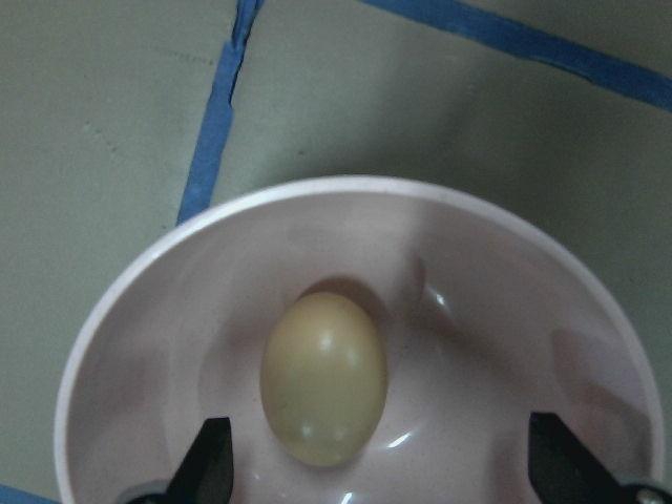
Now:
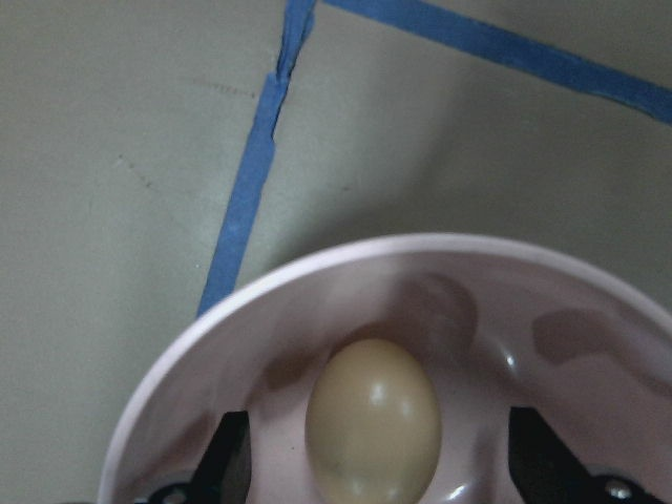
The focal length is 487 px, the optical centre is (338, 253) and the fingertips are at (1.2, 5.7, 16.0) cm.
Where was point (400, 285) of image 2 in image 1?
[351, 237]
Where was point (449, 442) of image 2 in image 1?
[394, 393]
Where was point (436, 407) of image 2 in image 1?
[382, 358]
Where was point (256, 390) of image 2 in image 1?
[217, 343]
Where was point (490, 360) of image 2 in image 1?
[436, 316]
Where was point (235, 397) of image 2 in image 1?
[195, 348]
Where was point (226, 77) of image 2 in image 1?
[185, 45]
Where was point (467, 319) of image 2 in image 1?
[416, 276]
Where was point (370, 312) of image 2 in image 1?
[324, 266]
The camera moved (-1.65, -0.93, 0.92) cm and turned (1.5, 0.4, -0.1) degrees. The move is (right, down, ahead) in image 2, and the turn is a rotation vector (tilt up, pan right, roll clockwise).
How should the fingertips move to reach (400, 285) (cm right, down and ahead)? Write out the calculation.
In image 1: (351, 237)
Lens distortion: small
Without the rotation = (351, 237) rotated by (-1.5, -0.4, 0.1) degrees = (348, 250)
Shift in x = 348 - 400 = -52 px
Pixels from centre = 348 - 338 = 10 px
Depth = (focal length × move right - pixels from centre × move ahead) / shift = (487 × (-1.65) - 10 × 0.92) / (-52) = (-803.55 - 9.2) / (-52) = -812.75 / (-52) = 15.6 cm
Right of the camera = (x - centre x) × depth / focal length = (400 - 338) × 15.6 / 487 = 2.0 cm
Down from the camera = (y - centre y) × depth / focal length = (285 - 253) × 15.6 / 487 = 1.0 cm
From the fingertips = (right, down, depth) - fingertips = (2.0, 1.0, 15.6) - (1.2, 5.7, 16.0) = (0.8, -4.7, -0.4) cm
Between the fingers? no
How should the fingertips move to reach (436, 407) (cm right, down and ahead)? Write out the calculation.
In image 1: (382, 358)
Lens distortion: small
Without the rotation = (382, 358) rotated by (-1.5, -0.4, 0.1) degrees = (379, 371)
Shift in x = 379 - 436 = -57 px
Pixels from centre = 379 - 338 = 41 px
Depth = (focal length × move right - pixels from centre × move ahead) / shift = (487 × (-1.65) - 41 × 0.92) / (-57) = (-803.55 - 37.72) / (-57) = -841.27 / (-57) = 14.8 cm
Right of the camera = (x - centre x) × depth / focal length = (436 - 338) × 14.8 / 487 = 3.0 cm
Down from the camera = (y - centre y) × depth / focal length = (407 - 253) × 14.8 / 487 = 4.7 cm
From the fingertips = (right, down, depth) - fingertips = (3.0, 4.7, 14.8) - (1.2, 5.7, 16.0) = (1.8, -1.0, -1.2) cm
Between the fingers? maybe
